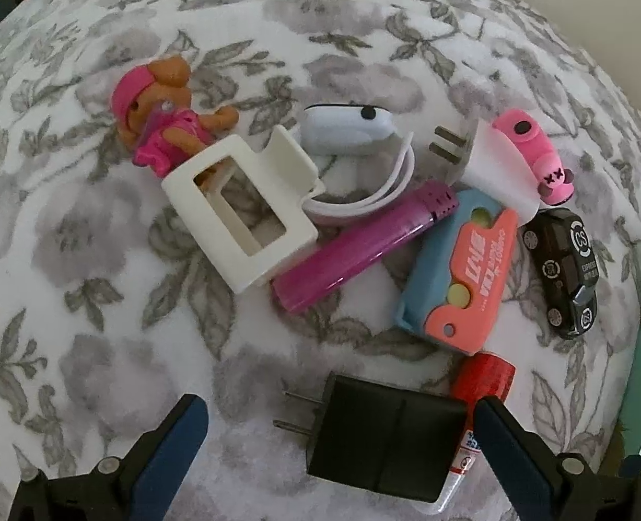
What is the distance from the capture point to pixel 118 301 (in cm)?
11.9

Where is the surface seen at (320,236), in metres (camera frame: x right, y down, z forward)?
(0.000, -0.010, 0.135)

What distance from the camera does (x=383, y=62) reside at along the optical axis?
165mm

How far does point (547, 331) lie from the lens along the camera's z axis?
0.449ft

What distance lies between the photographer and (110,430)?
10.4cm

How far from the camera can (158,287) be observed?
0.122 metres

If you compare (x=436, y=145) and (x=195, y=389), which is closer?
(x=195, y=389)

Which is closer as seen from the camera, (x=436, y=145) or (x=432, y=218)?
(x=432, y=218)

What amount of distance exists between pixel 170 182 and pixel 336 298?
7.8cm

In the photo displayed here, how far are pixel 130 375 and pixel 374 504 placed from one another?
0.120 meters

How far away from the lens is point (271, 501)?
10.5 centimetres

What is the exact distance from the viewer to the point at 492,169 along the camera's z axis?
0.407 ft

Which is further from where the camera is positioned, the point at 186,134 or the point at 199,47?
the point at 199,47

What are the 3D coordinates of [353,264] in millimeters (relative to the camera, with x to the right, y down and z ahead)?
(12, 1, 117)

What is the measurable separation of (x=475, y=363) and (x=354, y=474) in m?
0.066

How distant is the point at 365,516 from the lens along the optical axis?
4.22 inches

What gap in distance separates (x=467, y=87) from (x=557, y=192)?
0.096 meters

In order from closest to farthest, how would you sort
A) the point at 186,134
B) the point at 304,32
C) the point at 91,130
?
the point at 186,134
the point at 91,130
the point at 304,32

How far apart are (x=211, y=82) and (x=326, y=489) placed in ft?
0.679

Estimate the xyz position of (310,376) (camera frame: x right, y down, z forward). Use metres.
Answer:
(-0.004, 0.045, 0.121)

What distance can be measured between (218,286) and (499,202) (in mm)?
127

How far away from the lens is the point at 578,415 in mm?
128

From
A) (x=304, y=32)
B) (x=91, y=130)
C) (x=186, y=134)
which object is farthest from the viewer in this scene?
(x=304, y=32)
